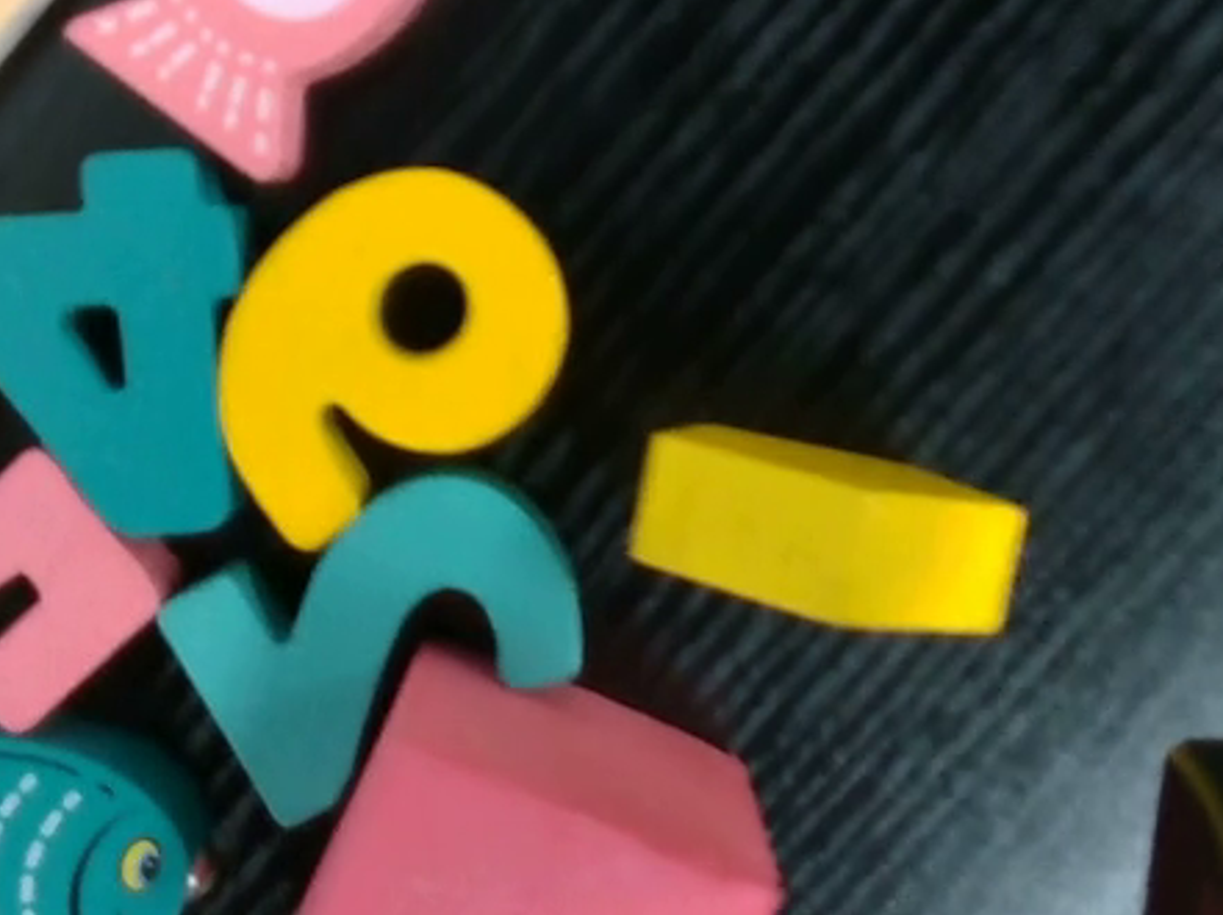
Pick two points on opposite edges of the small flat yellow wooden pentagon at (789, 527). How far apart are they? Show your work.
Actual span: about 3.5 cm
Edge pixels: (639, 495), (1013, 576)
Apparent span = sqrt((1013 - 639)^2 + (576 - 495)^2) = 383 px
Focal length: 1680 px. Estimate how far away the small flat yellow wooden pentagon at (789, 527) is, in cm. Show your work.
Depth = focal length * actual span / apparent span = 1680 * 3.5 / 383 = 15.4 cm
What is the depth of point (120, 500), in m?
0.164
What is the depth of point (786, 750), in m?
0.177
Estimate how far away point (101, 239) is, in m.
0.160
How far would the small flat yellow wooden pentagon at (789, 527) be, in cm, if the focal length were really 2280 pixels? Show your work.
Depth = focal length * actual span / apparent span = 2280 * 3.5 / 383 = 20.8 cm
